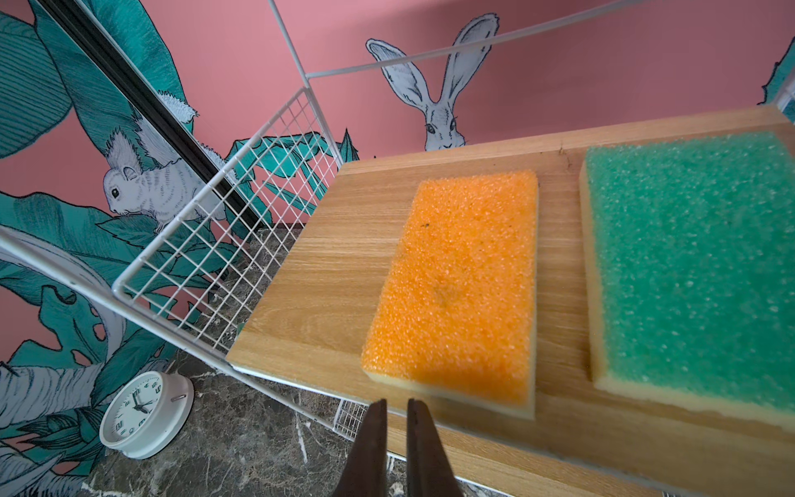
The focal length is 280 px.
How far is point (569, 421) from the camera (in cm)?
10.1
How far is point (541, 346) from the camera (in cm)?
11.9
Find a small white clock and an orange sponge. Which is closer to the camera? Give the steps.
Small white clock: at (144, 412), depth ~ 42.3 cm
Orange sponge: at (464, 284), depth ~ 12.5 cm
Depths: 12.5 < 42.3
Closer to the camera: orange sponge
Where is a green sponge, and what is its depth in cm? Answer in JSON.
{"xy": [697, 266], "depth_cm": 9.9}
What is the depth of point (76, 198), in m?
0.460
